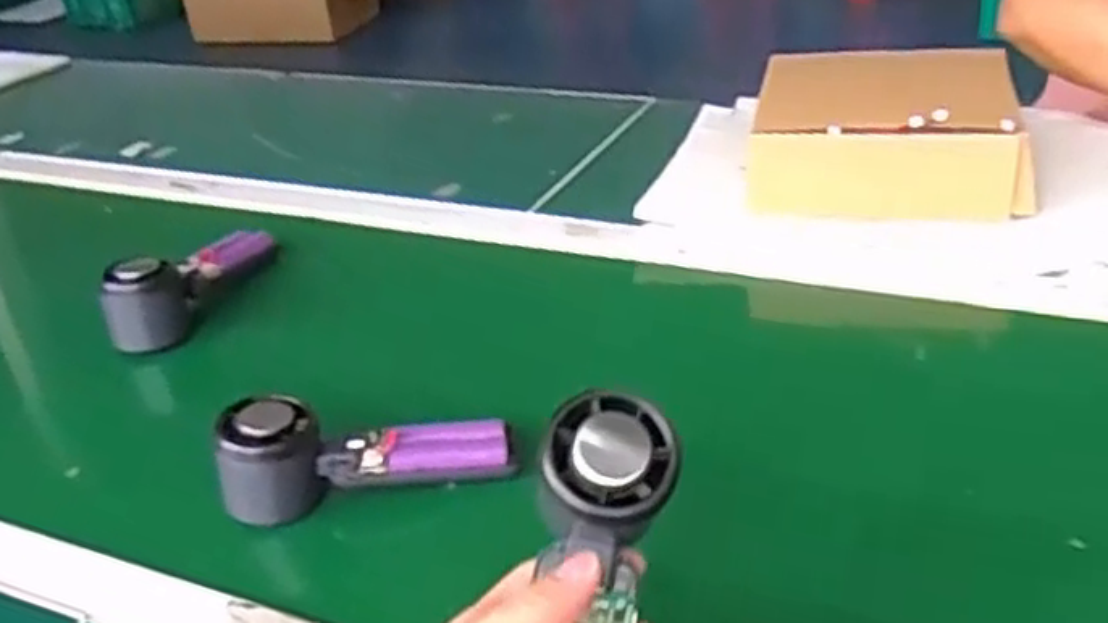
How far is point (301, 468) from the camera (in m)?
0.59
